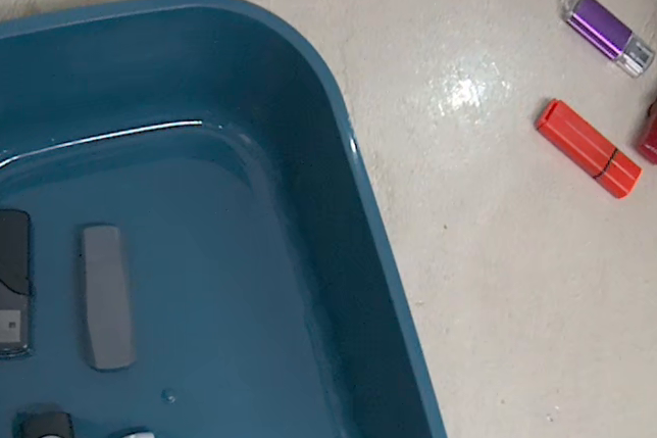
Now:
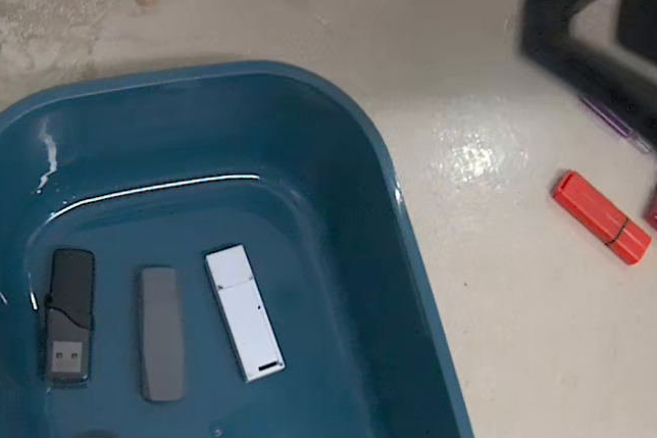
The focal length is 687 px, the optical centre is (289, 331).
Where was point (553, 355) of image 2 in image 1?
[538, 298]
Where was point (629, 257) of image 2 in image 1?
[618, 190]
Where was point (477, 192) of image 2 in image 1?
[456, 127]
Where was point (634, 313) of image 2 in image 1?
[623, 249]
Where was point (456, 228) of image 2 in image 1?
[434, 167]
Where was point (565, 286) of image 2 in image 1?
[550, 224]
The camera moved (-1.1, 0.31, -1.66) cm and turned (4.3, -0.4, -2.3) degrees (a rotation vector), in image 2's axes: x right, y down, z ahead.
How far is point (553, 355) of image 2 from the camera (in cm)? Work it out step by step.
Same point in image 1: (538, 298)
Lens distortion: small
With the camera's turn undone = (538, 298) rotated by (-4.3, 0.4, 2.3) degrees = (543, 360)
Parallax in x = 543 − 553 = -10 px
Pixels from centre = 543 − 289 = 254 px
Depth = (focal length × move right − pixels from centre × move ahead) / parallax = (687 × (-1.1) − 254 × (-1.66)) / (-10) = (-755.7 − (-421.64)) / (-10) = -334.06 / (-10) = 33.4 cm
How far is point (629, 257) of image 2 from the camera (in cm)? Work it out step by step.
Same point in image 1: (618, 190)
Lens distortion: small, but non-square pixels can throw off triangulation
Depth ≈ 35.4 cm
